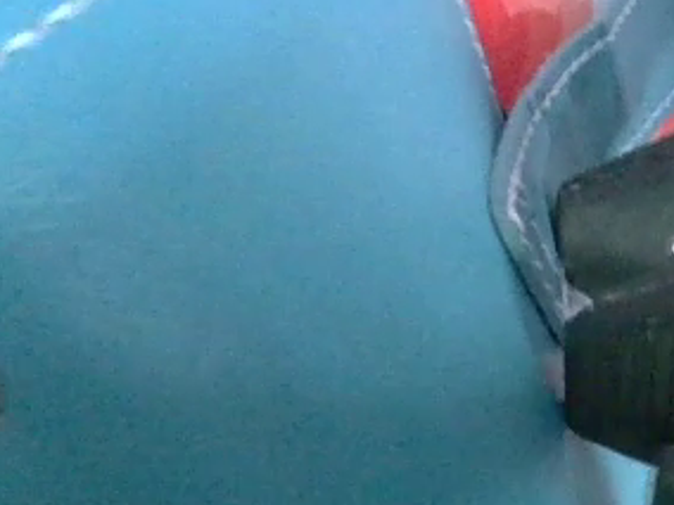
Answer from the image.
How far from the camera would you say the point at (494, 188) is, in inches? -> 3.9 inches from the camera.
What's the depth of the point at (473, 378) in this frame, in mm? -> 94 millimeters from the camera.
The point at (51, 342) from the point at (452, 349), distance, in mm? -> It comes to 39 millimeters.
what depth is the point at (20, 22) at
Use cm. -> Its depth is about 6.5 centimeters.
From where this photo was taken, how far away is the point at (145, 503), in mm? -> Its depth is about 75 millimeters.
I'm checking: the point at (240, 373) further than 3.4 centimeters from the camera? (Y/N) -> Y
